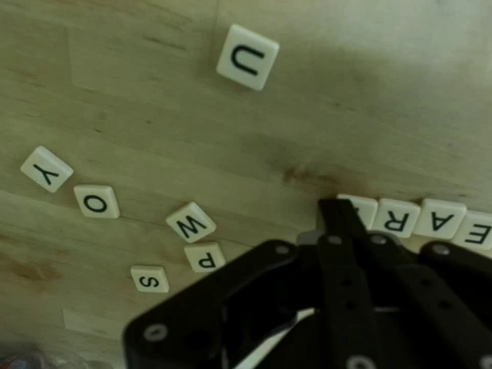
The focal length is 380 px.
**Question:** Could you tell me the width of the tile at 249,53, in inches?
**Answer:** 0.7 inches

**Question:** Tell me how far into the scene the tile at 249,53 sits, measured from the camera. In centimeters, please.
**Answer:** 13.6 centimeters

